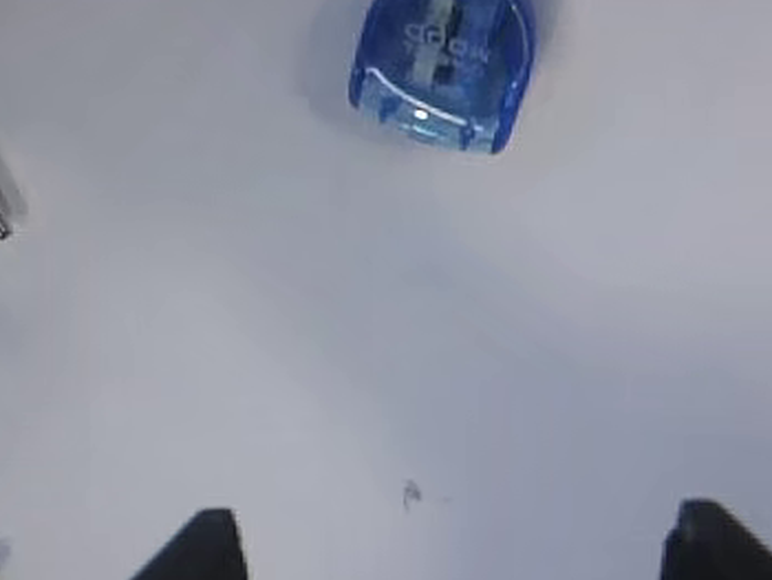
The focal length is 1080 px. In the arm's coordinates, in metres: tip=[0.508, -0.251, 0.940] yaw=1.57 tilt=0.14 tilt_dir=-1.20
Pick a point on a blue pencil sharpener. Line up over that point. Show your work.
Blue pencil sharpener: pixel (446, 49)
Spot straight below the gripper: (512, 140)
Error right in the picture ~ -0.013 m
Error up in the picture ~ 0.024 m
Picture right, in the arm's axes = (cos(yaw), sin(yaw)) = (cos(1.57), sin(1.57)) = (0.001, 1.000)
Picture up, in the arm's axes = (-sin(yaw), cos(yaw)) = (-1.000, 0.001)
Move = error right * picture right + error up * picture up = -0.013 * (0.001, 1.000) + 0.024 * (-1.000, 0.001) = (-0.024, -0.013) m
Goal = tip + move = (0.508, -0.251) + (-0.024, -0.013) = (0.484, -0.264) m
Length of the move = sqrt((-0.024)**2 + (-0.013)**2) = 0.027 m
Lined up to begin with (within 0.02 m)? 0.027 >= 0.02, so no
